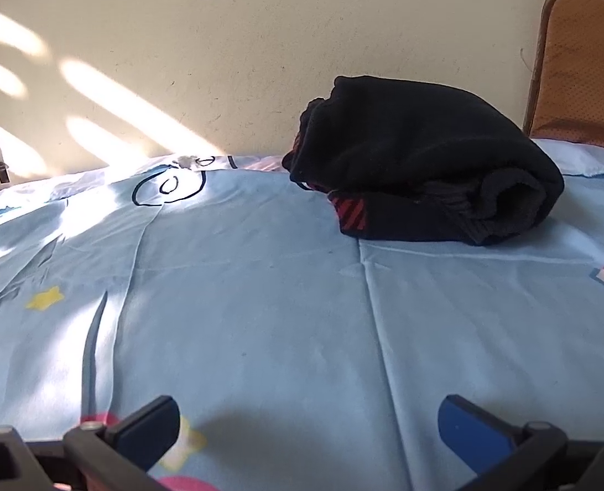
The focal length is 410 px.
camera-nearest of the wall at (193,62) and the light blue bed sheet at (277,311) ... The light blue bed sheet.
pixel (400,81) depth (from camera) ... 13.5 in.
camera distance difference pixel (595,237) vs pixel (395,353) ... 3.5 in.
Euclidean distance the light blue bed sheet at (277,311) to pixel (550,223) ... 8.6 in.
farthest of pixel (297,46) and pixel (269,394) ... Pixel (297,46).
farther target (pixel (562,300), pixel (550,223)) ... Pixel (550,223).
